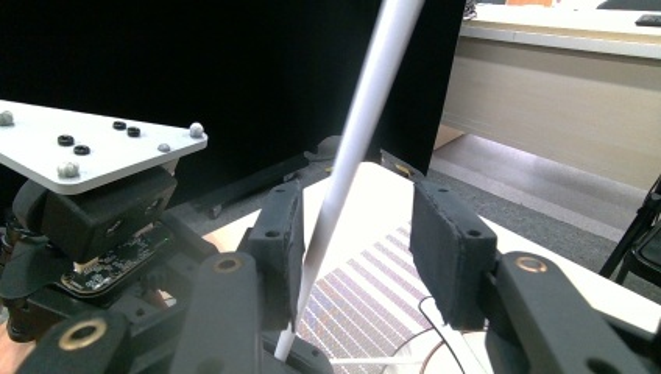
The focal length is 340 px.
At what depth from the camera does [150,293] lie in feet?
0.51

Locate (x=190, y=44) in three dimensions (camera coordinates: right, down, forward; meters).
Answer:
(-0.469, -0.479, 1.141)

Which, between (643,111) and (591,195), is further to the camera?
(591,195)

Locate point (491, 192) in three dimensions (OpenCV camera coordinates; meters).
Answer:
(0.782, 0.032, 1.626)

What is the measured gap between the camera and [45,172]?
0.352 ft

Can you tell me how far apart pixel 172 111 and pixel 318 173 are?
2.617ft

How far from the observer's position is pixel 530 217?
4.791 feet

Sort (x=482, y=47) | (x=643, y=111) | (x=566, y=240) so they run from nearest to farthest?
(x=643, y=111), (x=566, y=240), (x=482, y=47)

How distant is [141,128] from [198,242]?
0.207 ft

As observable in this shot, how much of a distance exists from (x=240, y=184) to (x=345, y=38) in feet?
2.70

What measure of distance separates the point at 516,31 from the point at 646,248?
91.0 cm

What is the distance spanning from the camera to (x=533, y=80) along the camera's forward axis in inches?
51.96

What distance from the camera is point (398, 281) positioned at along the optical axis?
0.39m

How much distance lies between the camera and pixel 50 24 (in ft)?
2.94

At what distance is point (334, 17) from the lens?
144.5 centimetres

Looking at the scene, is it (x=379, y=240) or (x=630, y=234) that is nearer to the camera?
(x=379, y=240)

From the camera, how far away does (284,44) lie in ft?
4.46
